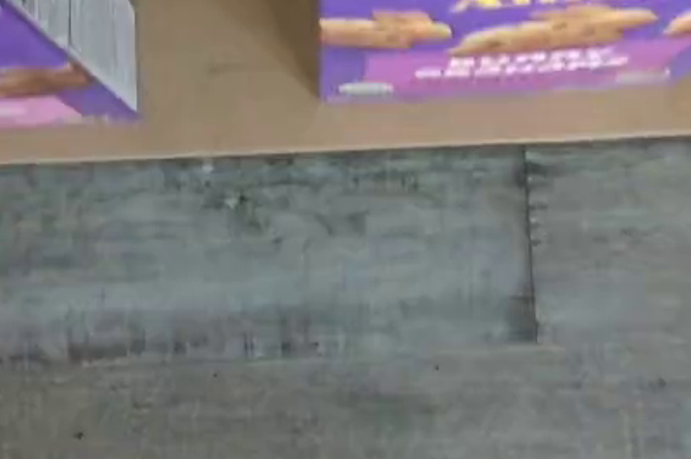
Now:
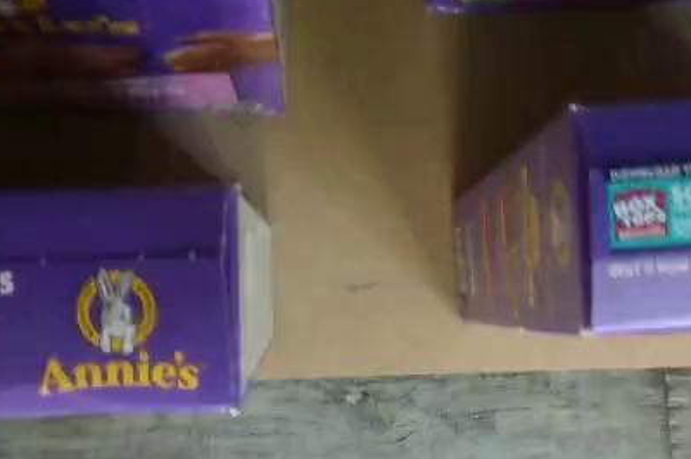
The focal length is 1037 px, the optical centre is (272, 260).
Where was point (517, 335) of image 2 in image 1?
[369, 113]
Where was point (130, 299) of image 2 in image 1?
out of view
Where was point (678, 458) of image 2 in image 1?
[538, 254]
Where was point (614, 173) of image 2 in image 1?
out of view
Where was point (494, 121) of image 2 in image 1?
out of view
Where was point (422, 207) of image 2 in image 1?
out of view
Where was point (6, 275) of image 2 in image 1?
out of view
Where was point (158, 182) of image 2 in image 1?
out of view
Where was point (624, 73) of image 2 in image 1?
out of view
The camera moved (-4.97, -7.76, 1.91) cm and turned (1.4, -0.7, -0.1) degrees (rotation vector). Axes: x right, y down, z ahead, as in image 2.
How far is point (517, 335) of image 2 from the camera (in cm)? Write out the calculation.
Same point in image 1: (369, 113)
Lens distortion: small
Without the rotation = (369, 113) rotated by (-1.4, 0.7, 0.1) degrees = (382, 139)
Shift in y = 139 − 335 = -196 px
Pixels from centre = 139 − 260 = -121 px
Depth = (focal length × move down − pixels from centre × move ahead) ÷ shift = (1037 × (-7.76) − (-121) × 1.91) ÷ (-196) = (-8047.12 − (-231.11)) ÷ (-196) = -7816.01 ÷ (-196) = 39.9 cm
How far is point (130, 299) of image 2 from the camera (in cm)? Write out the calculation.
Same point in image 1: out of view, so can't triangulate
Depth by eye ≈ 20.2 cm
